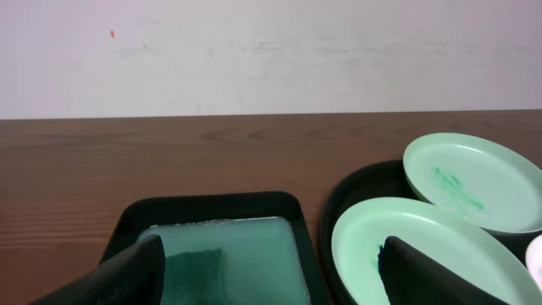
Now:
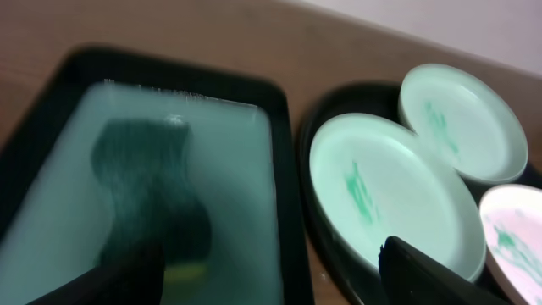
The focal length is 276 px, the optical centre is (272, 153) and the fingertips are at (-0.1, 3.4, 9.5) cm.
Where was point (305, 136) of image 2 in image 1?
[324, 234]
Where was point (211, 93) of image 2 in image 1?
[236, 216]
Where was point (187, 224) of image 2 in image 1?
out of view
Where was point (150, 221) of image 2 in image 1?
out of view
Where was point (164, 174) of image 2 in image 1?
[205, 297]
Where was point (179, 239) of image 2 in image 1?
out of view
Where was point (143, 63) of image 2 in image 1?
[178, 205]
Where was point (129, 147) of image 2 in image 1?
[174, 281]
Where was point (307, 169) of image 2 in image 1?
[333, 265]
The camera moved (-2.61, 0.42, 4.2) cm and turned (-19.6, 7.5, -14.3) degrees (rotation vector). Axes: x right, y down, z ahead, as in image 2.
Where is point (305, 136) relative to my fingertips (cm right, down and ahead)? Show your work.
In image 1: (324, 234)
Lens distortion: small
Corrected for the turn = (324, 234) rotated by (19.6, -7.5, 14.3) degrees = (277, 143)
Shift in x = 277 - 305 = -28 px
Pixels from centre = 277 - 272 = 5 px
Depth = (focal length × move right - pixels from centre × move ahead) / shift = (276 × (-2.61) - 5 × 4.2) / (-28) = (-720.36 - 21) / (-28) = -741.36 / (-28) = 26.5 cm
Right of the camera = (x - centre x) × depth / focal length = (305 - 272) × 26.5 / 276 = 3.2 cm
Down from the camera = (y - centre y) × depth / focal length = (136 - 153) × 26.5 / 276 = -1.6 cm
Offset = (right, down, depth) - fingertips = (3.2, -1.6, 26.5) - (-0.1, 3.4, 9.5) = (3.3, -5.0, 17.0) cm
If I closed now, would that point be between the fingertips? no
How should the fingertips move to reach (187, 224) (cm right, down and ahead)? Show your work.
In image 1: out of view, so can't triangulate
Estimated depth ≈ 18.4 cm
Right of the camera = (x - centre x) × depth / focal length = (187 - 272) × 18.4 / 276 = -5.7 cm
Down from the camera = (y - centre y) × depth / focal length = (224 - 153) × 18.4 / 276 = 4.7 cm
Offset = (right, down, depth) - fingertips = (-5.7, 4.7, 18.4) - (-0.1, 3.4, 9.5) = (-5.6, 1.3, 8.9) cm
If I closed now, would that point be between the fingertips? no
